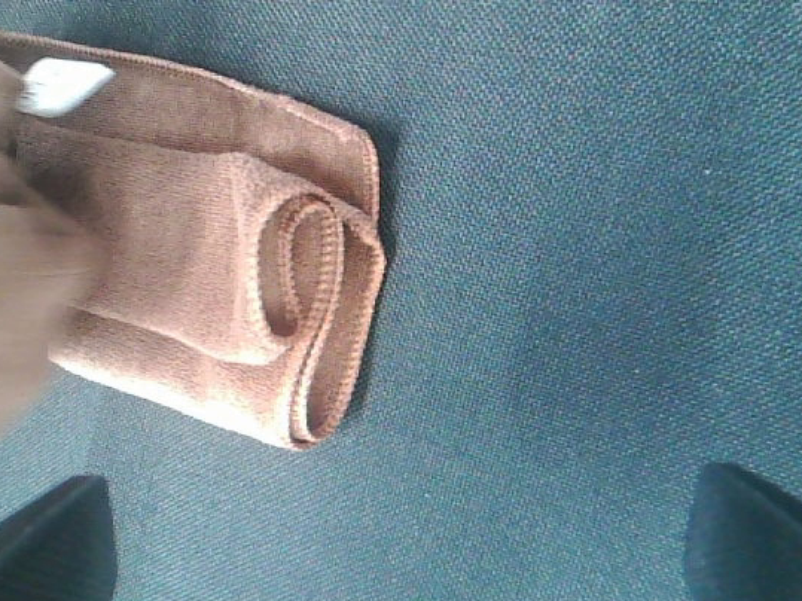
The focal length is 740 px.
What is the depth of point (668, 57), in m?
0.201
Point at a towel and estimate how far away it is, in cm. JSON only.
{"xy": [228, 197], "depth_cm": 21.2}
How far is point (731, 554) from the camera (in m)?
0.107
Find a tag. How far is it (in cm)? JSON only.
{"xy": [66, 82], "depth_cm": 24.7}
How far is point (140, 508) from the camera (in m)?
0.289
